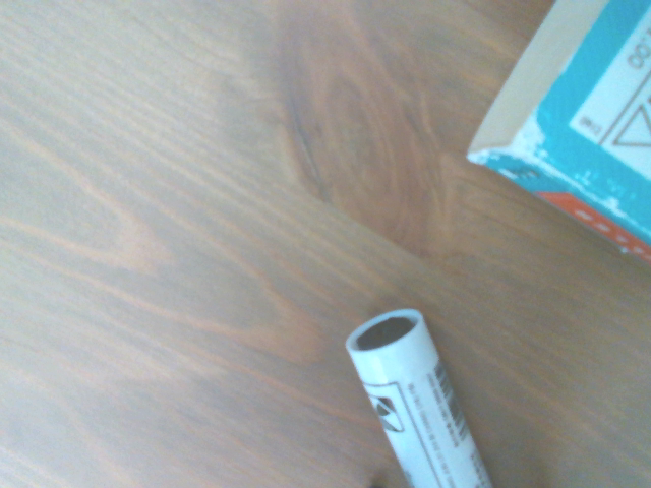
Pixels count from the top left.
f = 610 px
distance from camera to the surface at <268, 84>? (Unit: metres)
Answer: Maybe 0.123 m.
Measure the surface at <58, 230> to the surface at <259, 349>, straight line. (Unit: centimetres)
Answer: Roughly 5.1 cm.
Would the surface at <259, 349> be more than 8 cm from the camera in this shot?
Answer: yes
